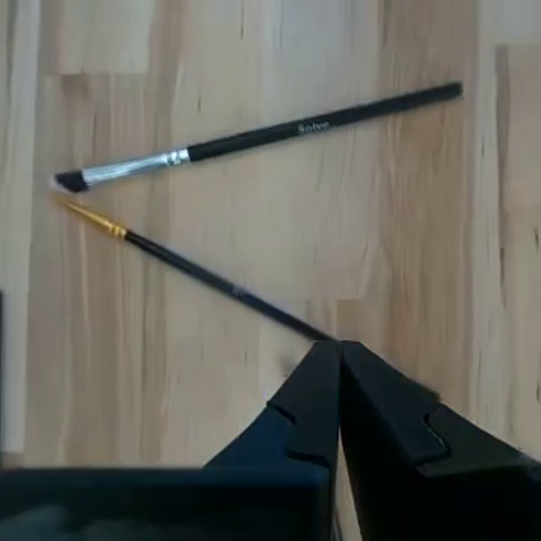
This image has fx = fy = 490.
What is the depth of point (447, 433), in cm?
6.4
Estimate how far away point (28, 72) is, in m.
0.189
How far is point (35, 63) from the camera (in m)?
0.189
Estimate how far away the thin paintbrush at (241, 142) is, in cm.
18.4
